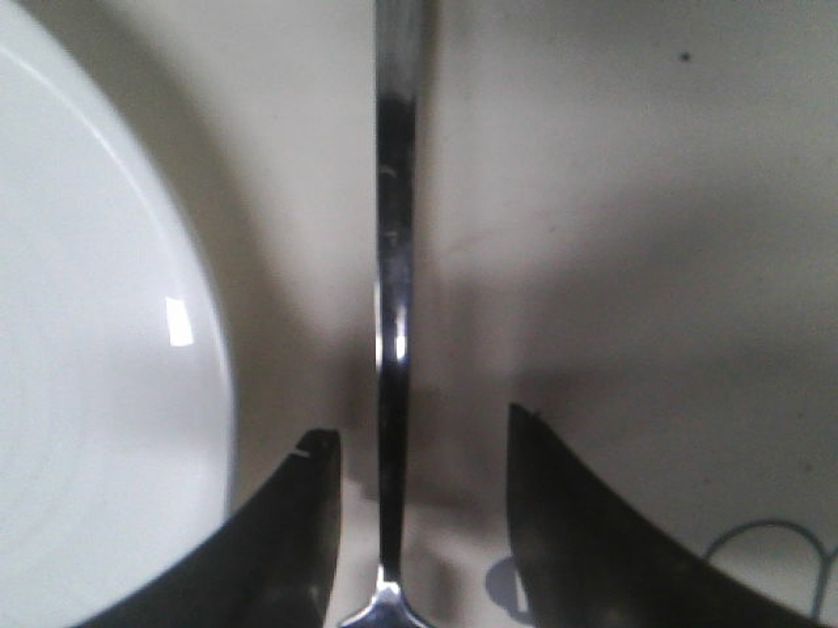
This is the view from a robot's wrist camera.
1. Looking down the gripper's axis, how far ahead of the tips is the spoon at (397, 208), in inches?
0.9 in.
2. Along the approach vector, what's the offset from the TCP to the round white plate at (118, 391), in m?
0.020 m.
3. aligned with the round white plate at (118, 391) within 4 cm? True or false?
False.
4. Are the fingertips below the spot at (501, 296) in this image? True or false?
True.
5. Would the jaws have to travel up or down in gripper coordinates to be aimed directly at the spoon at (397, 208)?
Up.
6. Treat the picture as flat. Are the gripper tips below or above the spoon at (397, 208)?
Below.
